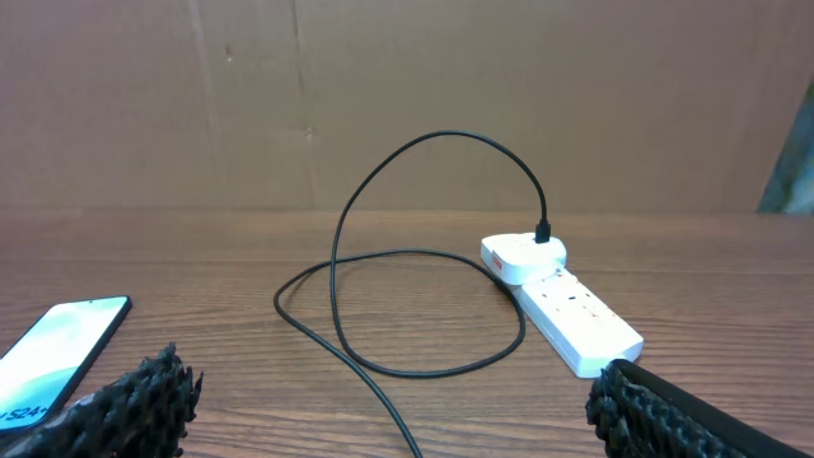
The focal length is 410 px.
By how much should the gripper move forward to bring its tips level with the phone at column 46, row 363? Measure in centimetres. 19.1
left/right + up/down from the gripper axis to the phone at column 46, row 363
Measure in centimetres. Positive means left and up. [30.1, -17.5]
